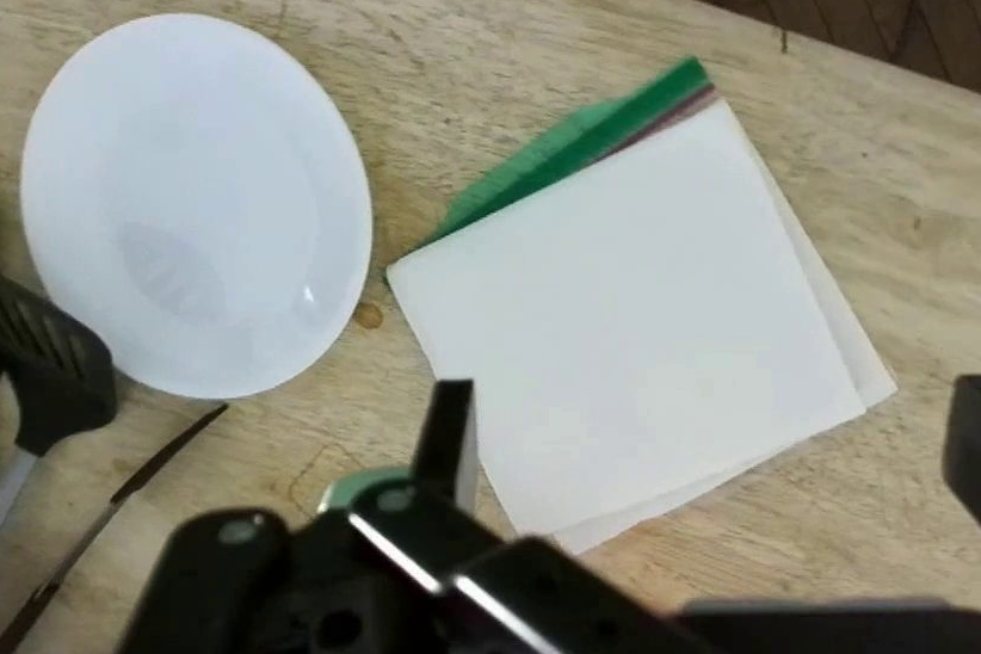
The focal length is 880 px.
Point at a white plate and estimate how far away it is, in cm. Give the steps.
Location: (197, 208)
Endpoints: (64, 63), (330, 344)
Apparent size = √((330 − 64)² + (344 − 63)²) = 387 px
Actual size ≈ 17.3 cm
Depth = focal length × actual size / apparent size = 880 × 17.3 / 387 = 39.3 cm
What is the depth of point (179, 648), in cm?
8.8
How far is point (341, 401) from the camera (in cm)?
41.4
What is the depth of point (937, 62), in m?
1.192
